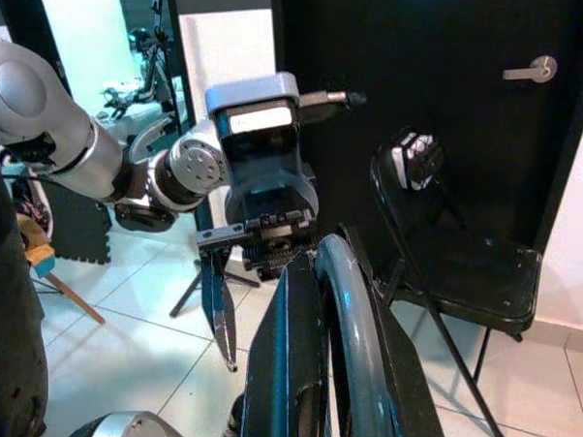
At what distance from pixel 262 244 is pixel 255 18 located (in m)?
1.024

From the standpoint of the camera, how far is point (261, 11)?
105.8cm

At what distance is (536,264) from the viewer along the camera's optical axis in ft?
3.452

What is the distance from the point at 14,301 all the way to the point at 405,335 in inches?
11.64

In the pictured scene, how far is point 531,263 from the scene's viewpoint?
1.053 meters

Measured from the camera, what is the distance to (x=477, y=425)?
1045mm

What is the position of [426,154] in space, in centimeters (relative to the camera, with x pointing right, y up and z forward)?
(33.4, 15.9, 96.8)

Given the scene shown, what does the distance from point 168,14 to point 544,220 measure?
4.124 ft

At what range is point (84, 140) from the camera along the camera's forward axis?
33.3 centimetres

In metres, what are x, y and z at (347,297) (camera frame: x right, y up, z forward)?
(0.010, -0.015, 0.075)

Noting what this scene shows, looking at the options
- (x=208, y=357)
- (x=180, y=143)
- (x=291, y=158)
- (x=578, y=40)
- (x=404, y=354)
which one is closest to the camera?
(x=404, y=354)

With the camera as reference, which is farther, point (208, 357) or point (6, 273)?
point (208, 357)

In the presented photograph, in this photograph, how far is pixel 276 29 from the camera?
106.4 cm

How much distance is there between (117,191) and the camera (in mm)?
385

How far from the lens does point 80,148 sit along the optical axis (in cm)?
33.0

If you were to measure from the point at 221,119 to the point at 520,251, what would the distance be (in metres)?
1.110

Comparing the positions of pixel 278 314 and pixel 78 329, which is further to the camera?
pixel 78 329
